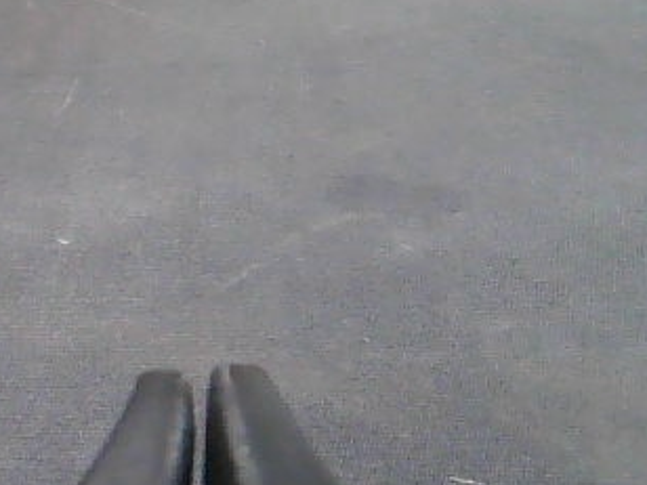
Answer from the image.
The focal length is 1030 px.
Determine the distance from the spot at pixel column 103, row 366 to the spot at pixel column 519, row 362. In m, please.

0.160 m

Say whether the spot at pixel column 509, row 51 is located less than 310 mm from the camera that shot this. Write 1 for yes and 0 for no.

0

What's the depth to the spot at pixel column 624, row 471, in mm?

367 mm

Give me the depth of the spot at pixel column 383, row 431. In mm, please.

374 mm

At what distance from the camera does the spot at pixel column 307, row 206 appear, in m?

0.520 m

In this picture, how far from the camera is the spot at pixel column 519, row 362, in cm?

41.7 cm

